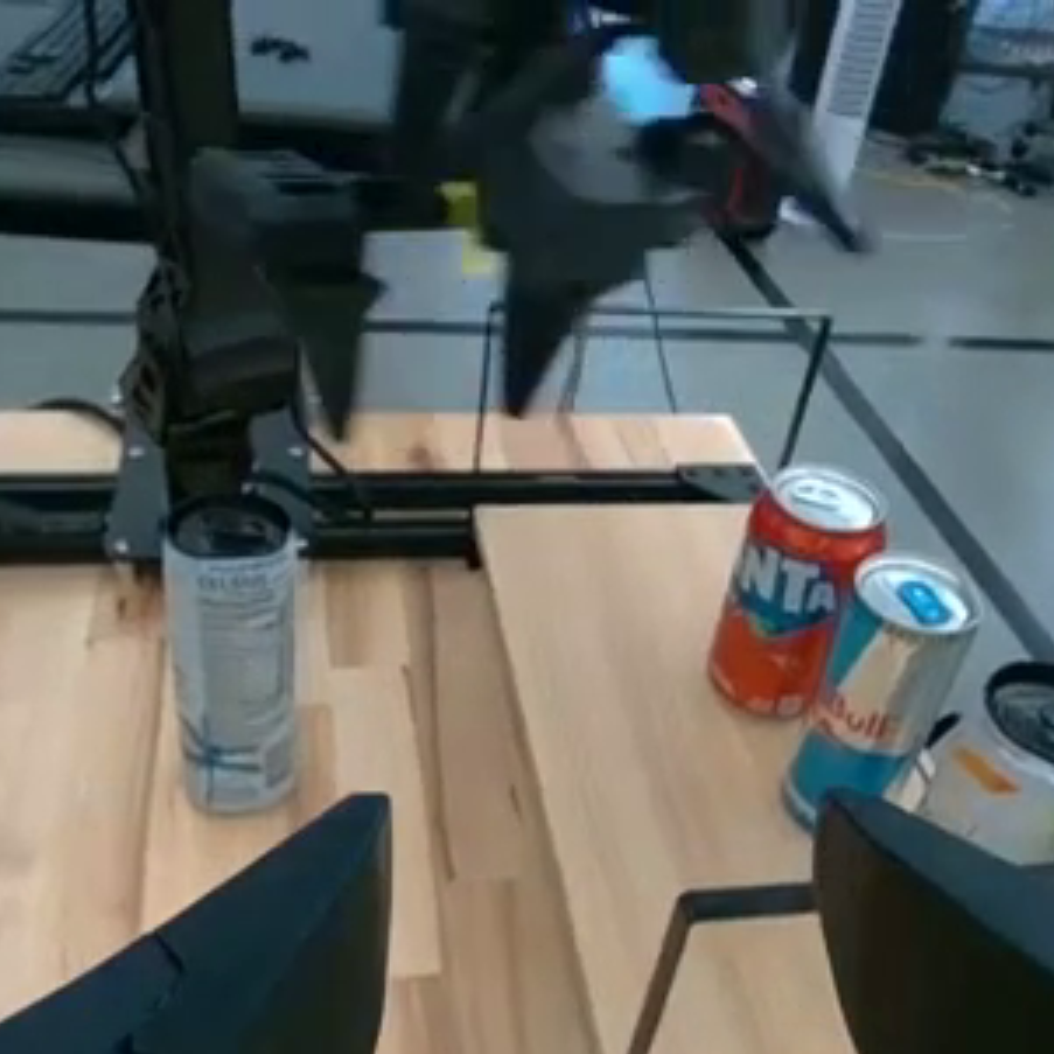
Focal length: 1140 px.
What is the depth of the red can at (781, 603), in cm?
57.4
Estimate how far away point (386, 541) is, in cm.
73.5
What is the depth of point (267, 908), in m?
0.079
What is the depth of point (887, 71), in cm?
424.6
